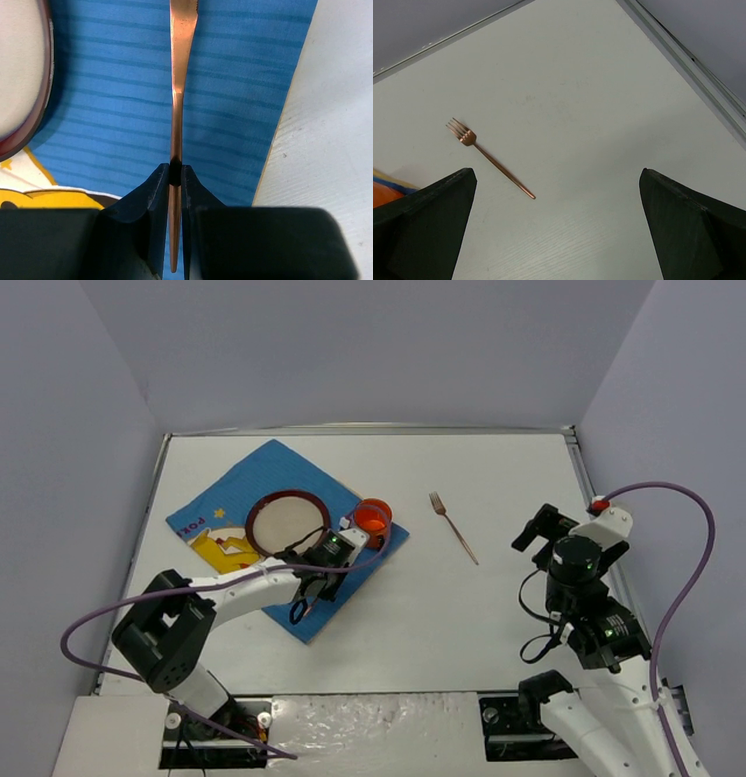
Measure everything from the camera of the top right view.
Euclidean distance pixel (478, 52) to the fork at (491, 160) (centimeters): 26
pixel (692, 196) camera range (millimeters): 99
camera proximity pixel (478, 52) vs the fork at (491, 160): fork at (491, 160)
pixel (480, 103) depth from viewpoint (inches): 20
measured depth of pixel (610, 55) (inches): 20
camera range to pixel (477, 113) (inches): 20
